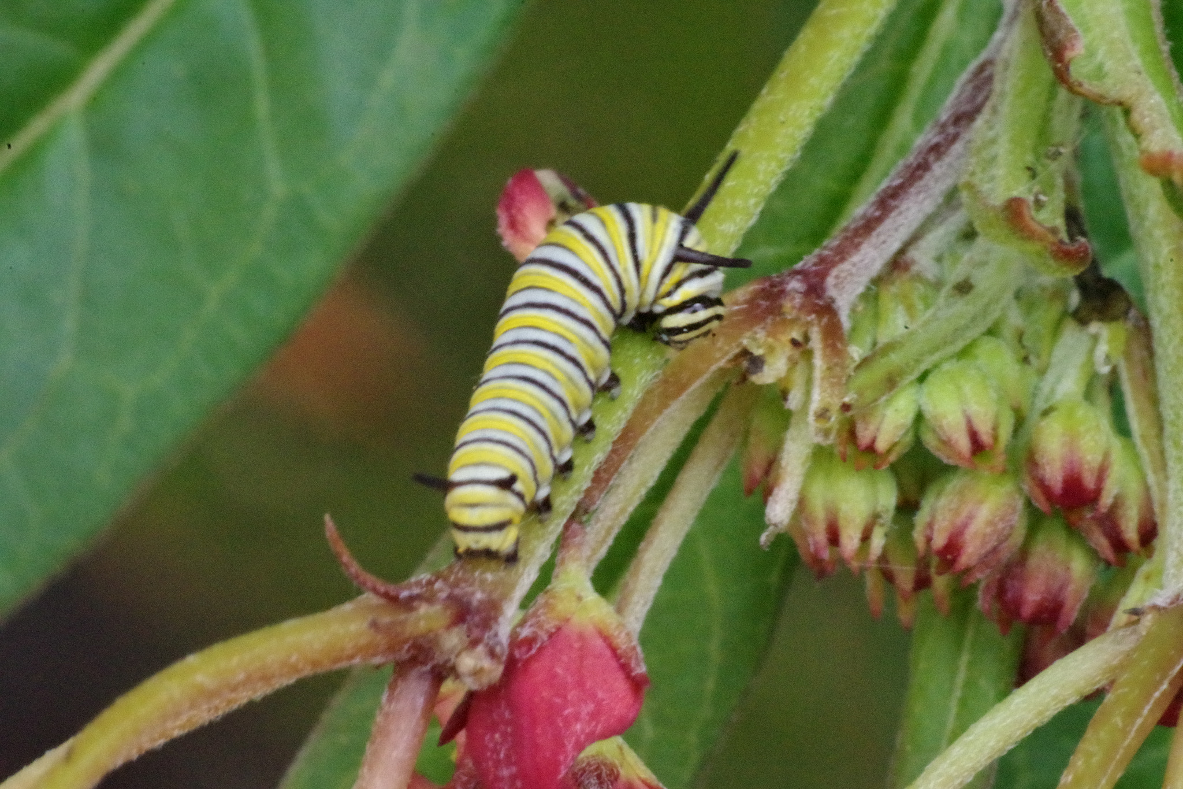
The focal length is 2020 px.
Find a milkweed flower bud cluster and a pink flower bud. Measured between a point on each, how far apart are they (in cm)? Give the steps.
Milkweed flower bud cluster: pixel (974, 456), depth ~ 10.8 cm
Pink flower bud: pixel (840, 511), depth ~ 10.9 cm
Offset across the image ~ 0.8 cm
Depth offset = 10.9 - 10.8 = 0.1 cm
Straight-line distance = sqrt(offset across the image**2 + depth offset**2) = sqrt(0.8**2 + 0.1**2) = 0.8 cm
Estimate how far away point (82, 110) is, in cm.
13.0
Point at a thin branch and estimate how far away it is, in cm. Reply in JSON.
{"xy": [683, 506], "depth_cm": 10.8}
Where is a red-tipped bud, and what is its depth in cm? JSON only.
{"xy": [1119, 509], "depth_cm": 10.9}
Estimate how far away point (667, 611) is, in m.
0.14
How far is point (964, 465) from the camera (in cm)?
10.8
